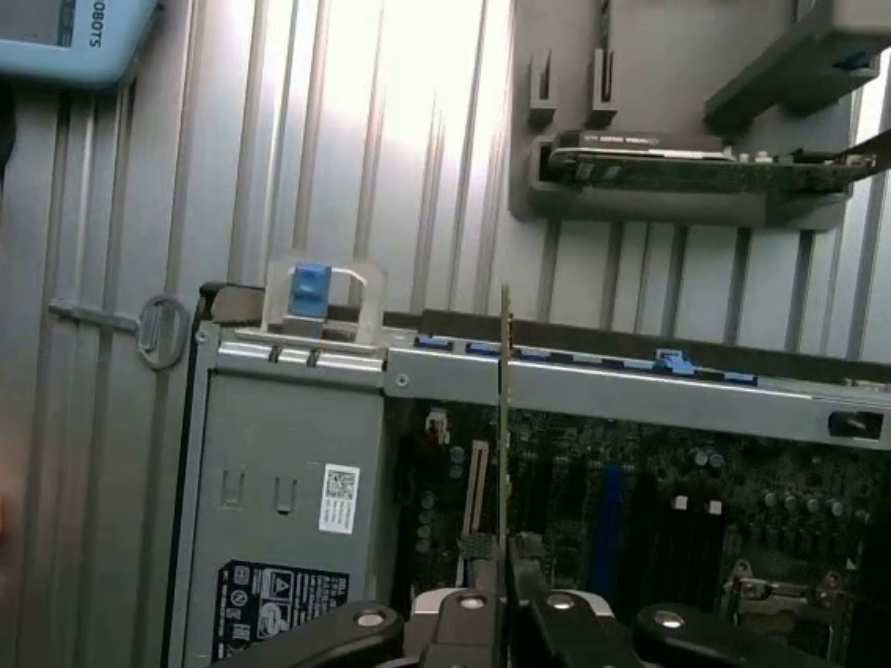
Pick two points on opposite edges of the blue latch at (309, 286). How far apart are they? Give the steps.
Physical span ≈ 1.9 cm
Opposite edges: (307, 316), (312, 264)
Span in pixels = √((312 − 307)² + (316 − 264)²) = 52 px
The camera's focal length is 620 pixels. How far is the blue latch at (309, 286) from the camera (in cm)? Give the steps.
Depth = focal length × physical span ÷ span in pixels = 620 × 1.9 ÷ 52 = 22.7 cm
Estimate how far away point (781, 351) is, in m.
0.387
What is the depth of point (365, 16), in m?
0.383
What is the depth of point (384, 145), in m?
0.385
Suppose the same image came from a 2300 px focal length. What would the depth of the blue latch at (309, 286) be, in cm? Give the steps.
Depth = focal length × physical span ÷ span in pixels = 2300 × 1.9 ÷ 52 = 84.0 cm
